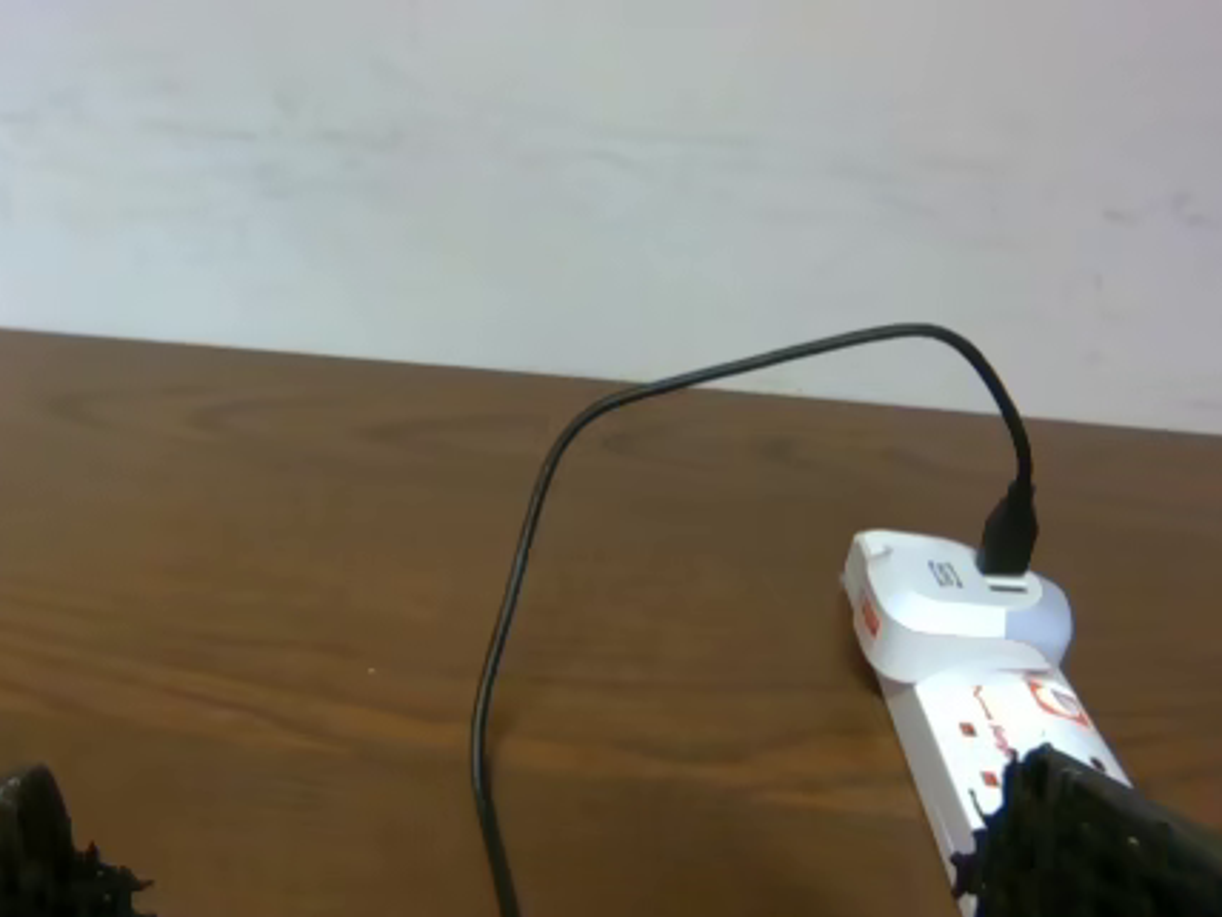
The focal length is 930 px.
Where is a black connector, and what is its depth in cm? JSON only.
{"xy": [1006, 547], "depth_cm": 33.3}
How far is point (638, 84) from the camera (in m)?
0.53
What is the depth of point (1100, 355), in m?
0.58
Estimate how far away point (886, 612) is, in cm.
33.2
